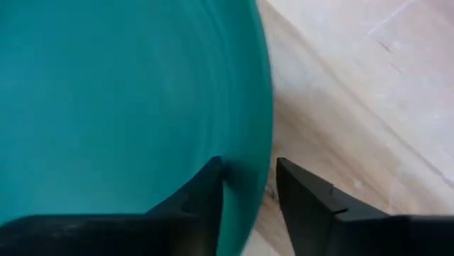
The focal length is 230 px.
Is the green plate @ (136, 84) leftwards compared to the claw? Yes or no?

yes

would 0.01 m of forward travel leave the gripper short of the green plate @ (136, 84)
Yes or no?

yes

